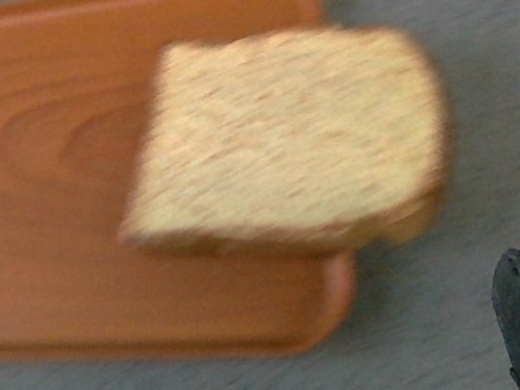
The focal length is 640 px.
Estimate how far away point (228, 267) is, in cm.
29.8
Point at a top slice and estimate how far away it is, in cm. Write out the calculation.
Position in the image: (296, 140)
Endpoints: (145, 140), (446, 140)
Apparent span = 446 − 145 = 301 px
Physical span ≈ 14.0 cm
Distance = focal length × physical span ÷ apparent span = 640 × 14.0 ÷ 301 = 29.8 cm
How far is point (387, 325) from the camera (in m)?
0.269
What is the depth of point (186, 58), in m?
0.338
